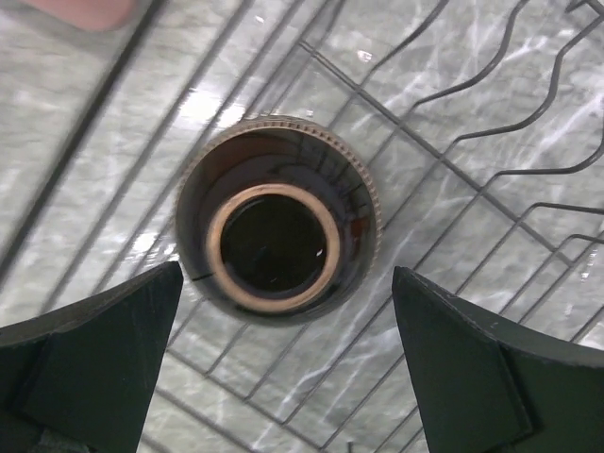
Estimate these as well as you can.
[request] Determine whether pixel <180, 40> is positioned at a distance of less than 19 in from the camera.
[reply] Yes.
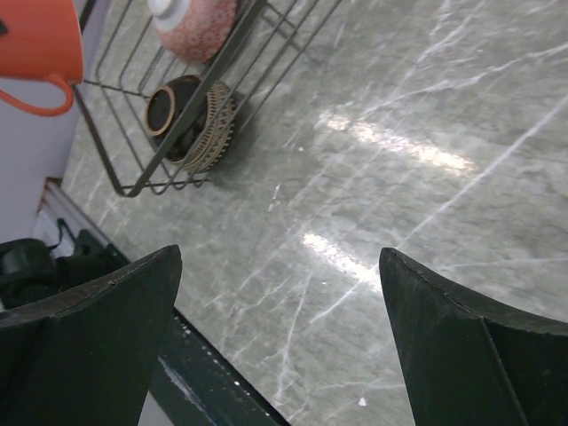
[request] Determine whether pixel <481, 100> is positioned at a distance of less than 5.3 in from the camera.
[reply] No.
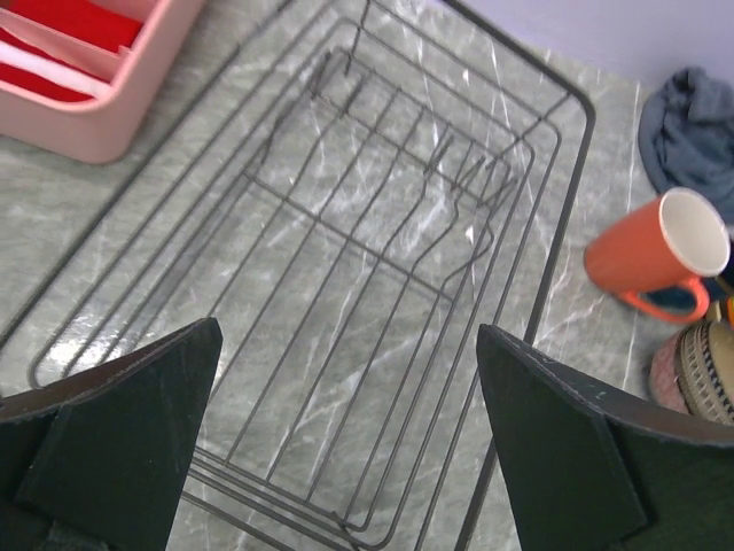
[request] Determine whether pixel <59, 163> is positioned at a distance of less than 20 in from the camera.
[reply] Yes.
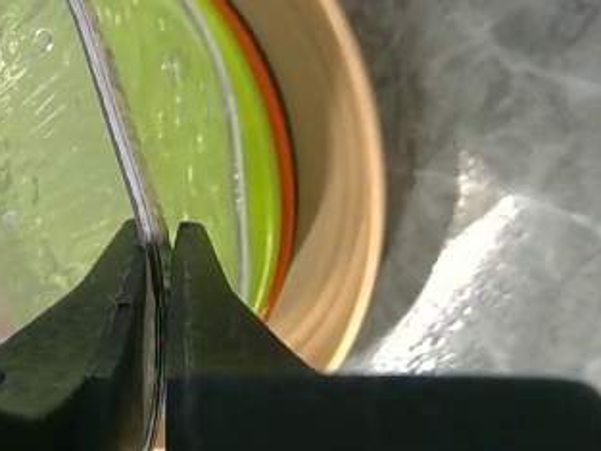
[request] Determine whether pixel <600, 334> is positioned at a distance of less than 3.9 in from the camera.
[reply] No.
